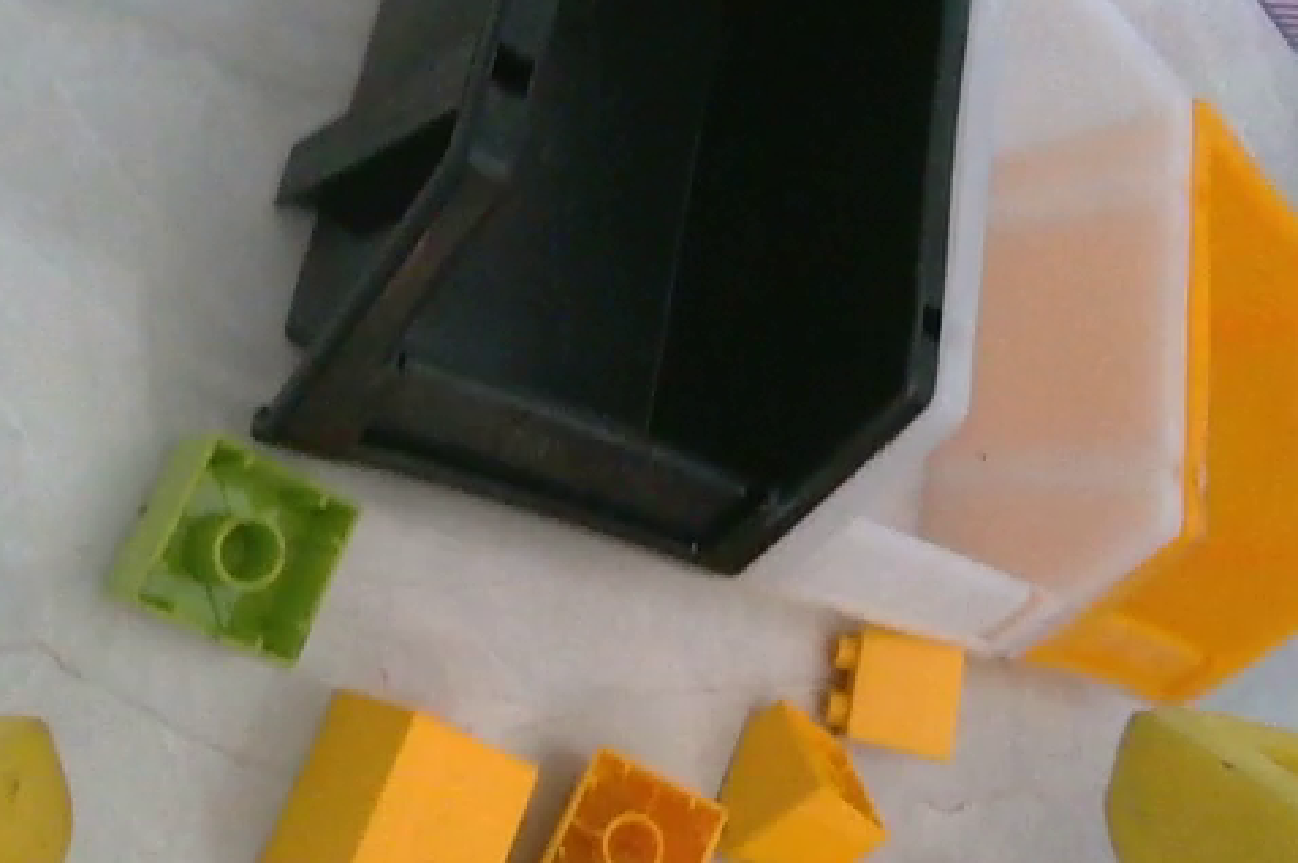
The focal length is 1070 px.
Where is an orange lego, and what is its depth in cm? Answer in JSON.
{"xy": [805, 823], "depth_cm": 26.4}
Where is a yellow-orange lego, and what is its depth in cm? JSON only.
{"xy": [395, 831], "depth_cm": 18.9}
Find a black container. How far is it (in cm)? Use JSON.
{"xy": [620, 289], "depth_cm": 27.3}
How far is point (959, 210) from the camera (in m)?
0.237
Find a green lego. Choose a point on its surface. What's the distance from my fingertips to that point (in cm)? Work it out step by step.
Where the fingertips would meet: at (585, 770), depth ≈ 9.3 cm
Green lego: at (232, 552), depth ≈ 19.0 cm
Forward = object depth − fingertip depth = 19.0 − 9.3 = 9.7 cm
Right of the fingertips ≈ -6.2 cm
Down from the fingertips ≈ -0.2 cm
Total distance = √(forward² + right² + down²) = √(9.7² + (-6.2)² + (-0.2)²) = 11.5 cm
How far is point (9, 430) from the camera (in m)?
0.183
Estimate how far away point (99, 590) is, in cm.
18.9
